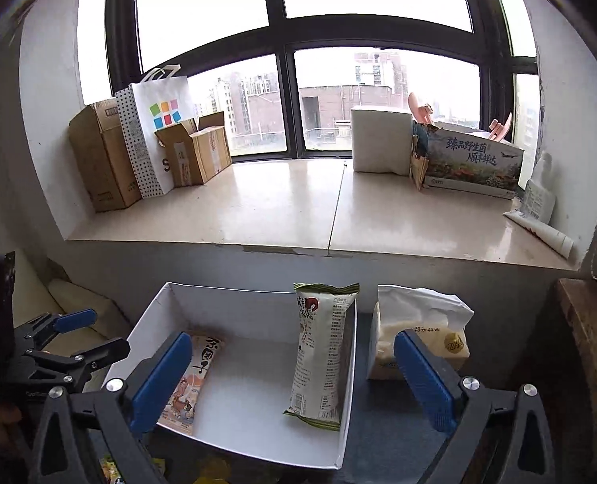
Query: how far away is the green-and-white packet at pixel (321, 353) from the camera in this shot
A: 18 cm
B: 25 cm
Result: B
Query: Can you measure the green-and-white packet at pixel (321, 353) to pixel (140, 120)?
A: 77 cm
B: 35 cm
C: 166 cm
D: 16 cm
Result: A
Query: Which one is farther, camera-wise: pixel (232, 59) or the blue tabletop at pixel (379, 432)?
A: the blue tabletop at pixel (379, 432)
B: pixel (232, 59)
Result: B
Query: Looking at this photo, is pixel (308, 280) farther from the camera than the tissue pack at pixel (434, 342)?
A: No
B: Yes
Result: B
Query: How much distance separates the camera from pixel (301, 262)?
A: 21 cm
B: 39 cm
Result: B
